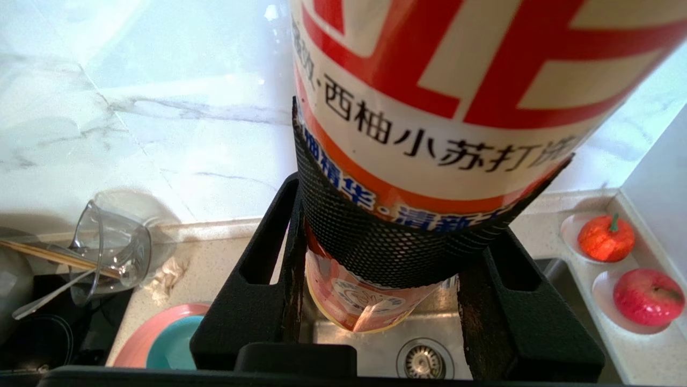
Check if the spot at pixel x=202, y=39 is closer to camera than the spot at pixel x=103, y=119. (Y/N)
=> Y
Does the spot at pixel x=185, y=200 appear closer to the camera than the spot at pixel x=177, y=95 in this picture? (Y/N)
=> N
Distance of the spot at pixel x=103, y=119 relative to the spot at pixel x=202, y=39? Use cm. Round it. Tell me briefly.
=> 21 centimetres
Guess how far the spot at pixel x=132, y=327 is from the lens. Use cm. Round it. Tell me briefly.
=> It's roughly 62 centimetres from the lens.
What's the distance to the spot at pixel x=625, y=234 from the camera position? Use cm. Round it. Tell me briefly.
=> About 58 centimetres from the camera.
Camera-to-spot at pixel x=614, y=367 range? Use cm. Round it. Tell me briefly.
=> Somewhere near 50 centimetres.
